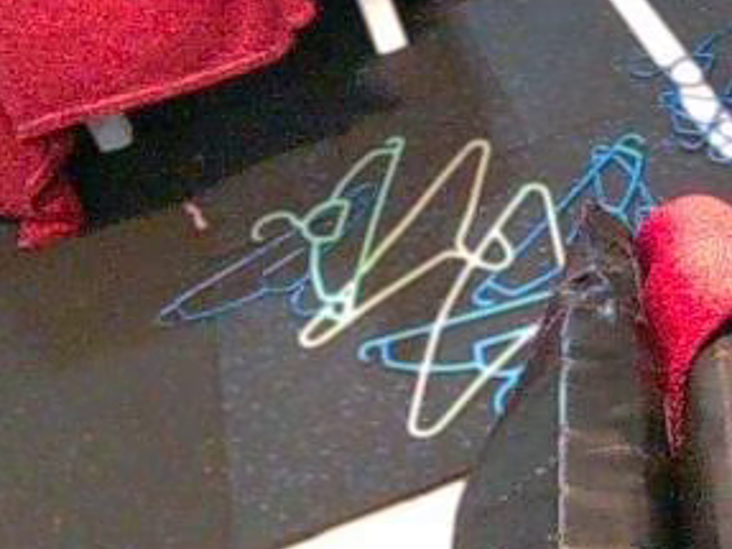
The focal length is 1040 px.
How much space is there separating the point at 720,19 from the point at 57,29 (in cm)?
86.8

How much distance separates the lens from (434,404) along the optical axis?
1119mm

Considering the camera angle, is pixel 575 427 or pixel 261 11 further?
pixel 261 11

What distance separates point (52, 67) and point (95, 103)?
0.063 metres

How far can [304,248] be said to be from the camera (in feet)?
4.406

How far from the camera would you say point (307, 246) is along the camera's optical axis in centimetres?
134.5

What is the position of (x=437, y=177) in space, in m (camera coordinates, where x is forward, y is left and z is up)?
(1.358, -0.094, 0.125)

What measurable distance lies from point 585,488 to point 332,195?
133.6cm

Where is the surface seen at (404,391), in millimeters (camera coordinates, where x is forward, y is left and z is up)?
(1142, -44, -123)

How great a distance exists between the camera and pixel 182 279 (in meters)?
1.376

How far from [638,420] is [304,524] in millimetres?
1038

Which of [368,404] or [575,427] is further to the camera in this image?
[368,404]

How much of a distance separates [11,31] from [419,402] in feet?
2.128

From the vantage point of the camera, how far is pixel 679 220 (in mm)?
85

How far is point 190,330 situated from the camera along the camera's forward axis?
1310 mm

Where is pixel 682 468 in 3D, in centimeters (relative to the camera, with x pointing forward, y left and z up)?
(7.0, -2.1, -1.3)

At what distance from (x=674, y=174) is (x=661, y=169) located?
0.020 m

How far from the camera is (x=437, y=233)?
1.287 m

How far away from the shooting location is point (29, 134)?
52.58 inches

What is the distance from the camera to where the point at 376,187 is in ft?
4.536
